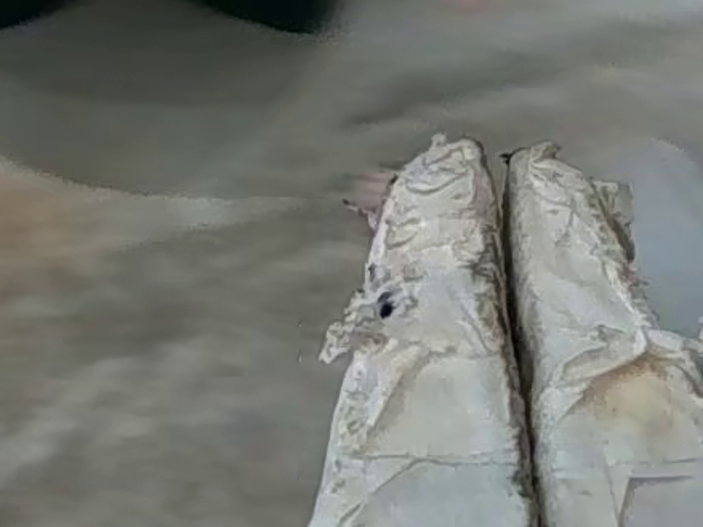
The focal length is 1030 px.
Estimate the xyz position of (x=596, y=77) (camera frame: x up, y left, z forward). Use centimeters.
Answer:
(20.9, -27.7, 115.6)

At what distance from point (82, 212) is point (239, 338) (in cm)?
25.4

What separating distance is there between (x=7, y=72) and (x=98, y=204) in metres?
0.288

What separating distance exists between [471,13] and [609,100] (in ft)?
0.769

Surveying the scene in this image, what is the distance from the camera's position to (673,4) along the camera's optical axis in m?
1.244

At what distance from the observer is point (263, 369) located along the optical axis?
92.3cm

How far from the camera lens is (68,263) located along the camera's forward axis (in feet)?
3.423

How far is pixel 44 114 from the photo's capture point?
1.210 meters

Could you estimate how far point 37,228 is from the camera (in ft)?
3.548

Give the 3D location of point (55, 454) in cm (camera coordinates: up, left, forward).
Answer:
(-15.9, 24.6, 89.1)

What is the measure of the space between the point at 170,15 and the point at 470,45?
0.388 meters

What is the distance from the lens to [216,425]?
2.923 ft

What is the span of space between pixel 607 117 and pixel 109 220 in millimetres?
533

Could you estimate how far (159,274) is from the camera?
1.019 m

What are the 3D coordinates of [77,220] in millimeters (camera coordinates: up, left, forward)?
(45, 278, 1082)

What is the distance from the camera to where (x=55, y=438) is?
2.956 feet

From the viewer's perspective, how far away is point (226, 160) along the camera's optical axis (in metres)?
1.122
